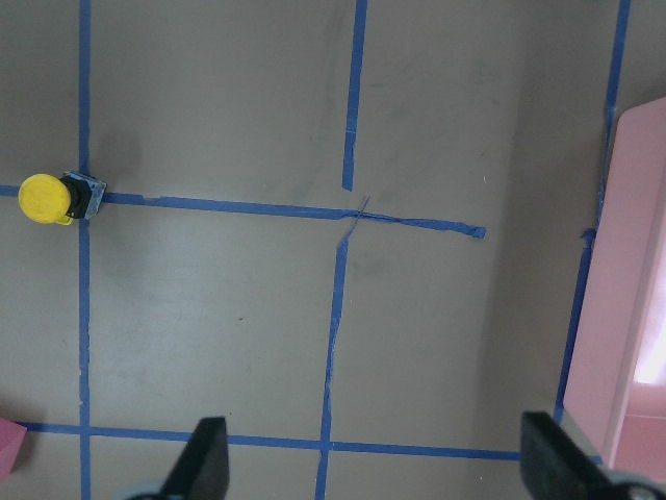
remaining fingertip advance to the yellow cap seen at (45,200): 21.5cm
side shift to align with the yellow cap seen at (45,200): left: 23.6cm
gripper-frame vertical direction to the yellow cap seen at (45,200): up
